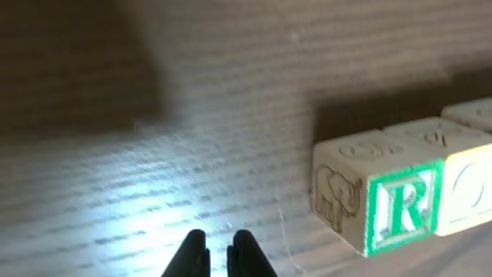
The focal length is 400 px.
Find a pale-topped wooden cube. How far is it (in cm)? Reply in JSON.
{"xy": [473, 152], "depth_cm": 12.9}
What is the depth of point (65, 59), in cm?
10.8
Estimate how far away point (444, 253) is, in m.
0.184
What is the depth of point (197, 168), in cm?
13.0
